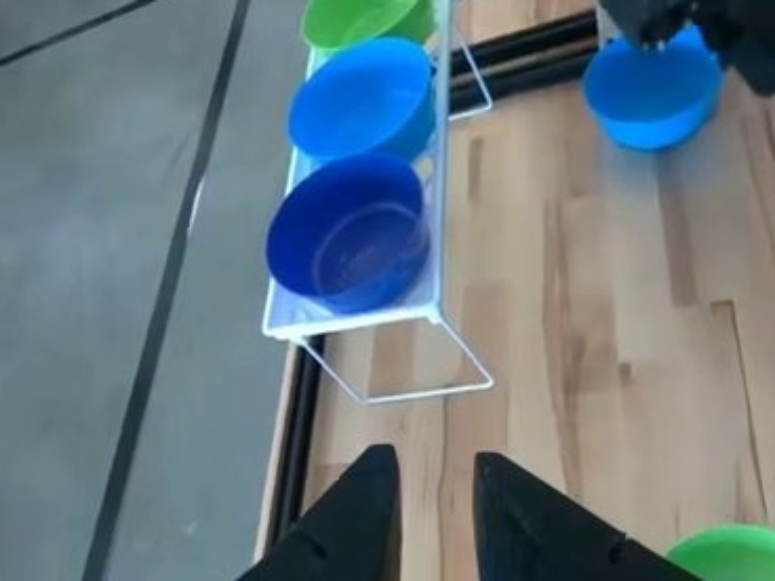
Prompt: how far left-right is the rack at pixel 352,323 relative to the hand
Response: left: 2.9 cm

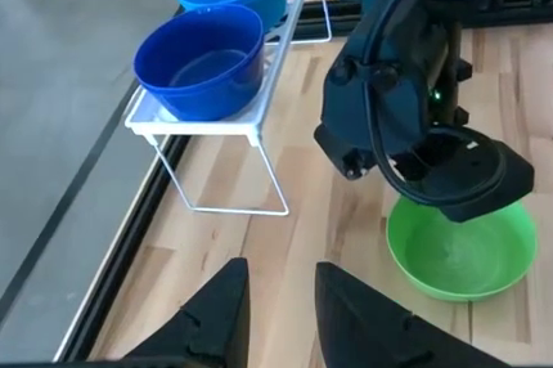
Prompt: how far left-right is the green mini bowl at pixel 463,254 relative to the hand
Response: right: 19.3 cm

